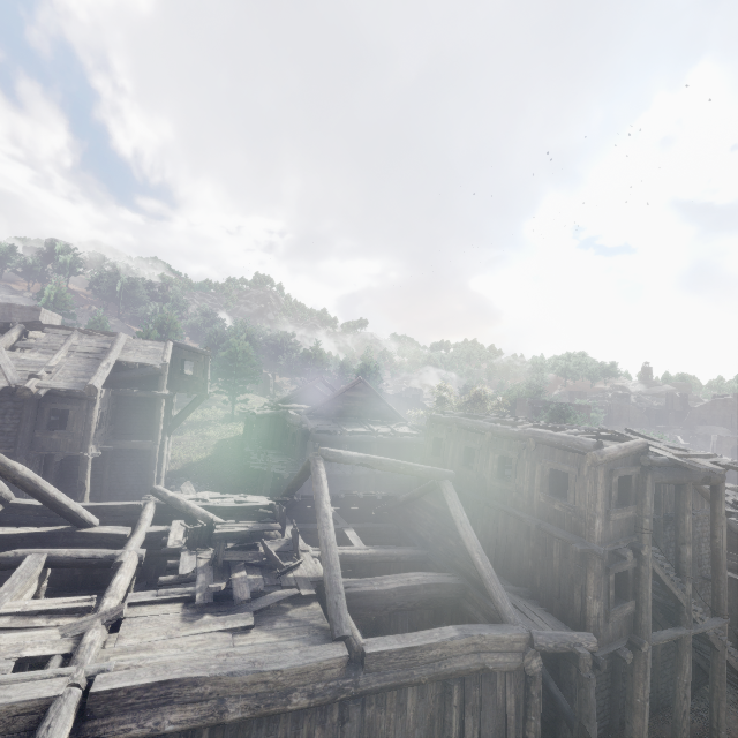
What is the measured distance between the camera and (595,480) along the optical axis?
10906 mm

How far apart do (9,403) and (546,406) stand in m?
37.4

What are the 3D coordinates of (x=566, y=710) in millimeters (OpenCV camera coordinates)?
(5786, 10004, 10797)

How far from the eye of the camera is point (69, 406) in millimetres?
16656

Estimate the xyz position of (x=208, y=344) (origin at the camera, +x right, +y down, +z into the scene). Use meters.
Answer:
(-23.36, -3.60, 53.59)

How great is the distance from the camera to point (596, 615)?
10461 mm

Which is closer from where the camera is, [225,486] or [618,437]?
[618,437]

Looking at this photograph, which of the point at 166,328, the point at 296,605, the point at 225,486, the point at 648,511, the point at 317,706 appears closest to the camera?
the point at 317,706

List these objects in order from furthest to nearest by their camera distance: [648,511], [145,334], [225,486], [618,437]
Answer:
[145,334]
[225,486]
[618,437]
[648,511]

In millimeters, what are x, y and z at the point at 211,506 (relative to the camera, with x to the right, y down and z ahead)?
(-6248, 5470, 14648)

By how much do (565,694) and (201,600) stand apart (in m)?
13.1

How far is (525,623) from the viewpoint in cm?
985

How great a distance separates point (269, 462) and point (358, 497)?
29.6ft

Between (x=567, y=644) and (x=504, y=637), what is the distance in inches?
79.7

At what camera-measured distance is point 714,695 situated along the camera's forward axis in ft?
42.4

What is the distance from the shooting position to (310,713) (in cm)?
703

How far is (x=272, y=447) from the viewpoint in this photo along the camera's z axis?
29297 millimetres

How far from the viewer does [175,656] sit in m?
6.82

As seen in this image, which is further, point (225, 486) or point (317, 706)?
point (225, 486)

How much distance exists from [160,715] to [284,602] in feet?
9.98

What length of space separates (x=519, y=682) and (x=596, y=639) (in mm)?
2702

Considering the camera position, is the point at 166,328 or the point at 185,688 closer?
the point at 185,688

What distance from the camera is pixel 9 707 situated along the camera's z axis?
537cm
